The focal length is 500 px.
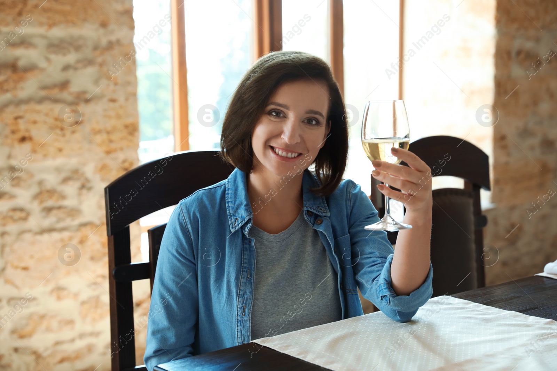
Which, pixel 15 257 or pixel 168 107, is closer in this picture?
pixel 15 257

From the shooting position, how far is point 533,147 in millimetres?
3076

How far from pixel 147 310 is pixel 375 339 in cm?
148

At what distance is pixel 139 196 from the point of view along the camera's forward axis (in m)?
1.09

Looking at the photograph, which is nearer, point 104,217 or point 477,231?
point 477,231

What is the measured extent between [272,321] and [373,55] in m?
2.22

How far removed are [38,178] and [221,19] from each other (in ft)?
3.92

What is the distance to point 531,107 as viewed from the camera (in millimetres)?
3041

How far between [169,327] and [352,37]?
2278mm

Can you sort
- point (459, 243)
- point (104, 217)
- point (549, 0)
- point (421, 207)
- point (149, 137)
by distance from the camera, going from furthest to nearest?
point (549, 0) → point (149, 137) → point (104, 217) → point (459, 243) → point (421, 207)

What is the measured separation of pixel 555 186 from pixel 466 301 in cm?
258

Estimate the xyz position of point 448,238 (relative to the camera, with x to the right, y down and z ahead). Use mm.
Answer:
(531, 166, 1559)

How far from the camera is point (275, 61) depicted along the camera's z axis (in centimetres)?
122

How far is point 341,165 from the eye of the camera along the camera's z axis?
1.36m

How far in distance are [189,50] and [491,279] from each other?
2.20 meters

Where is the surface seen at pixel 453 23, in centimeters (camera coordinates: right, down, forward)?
(105, -97, 299)

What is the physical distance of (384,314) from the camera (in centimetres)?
99

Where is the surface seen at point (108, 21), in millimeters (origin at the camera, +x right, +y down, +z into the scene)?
(-636, -615, 1865)

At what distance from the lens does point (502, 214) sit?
3.00 m

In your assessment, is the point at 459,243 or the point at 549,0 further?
the point at 549,0

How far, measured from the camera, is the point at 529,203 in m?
3.10

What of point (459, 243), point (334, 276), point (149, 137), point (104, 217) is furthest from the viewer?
point (149, 137)

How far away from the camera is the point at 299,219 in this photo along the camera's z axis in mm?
1254
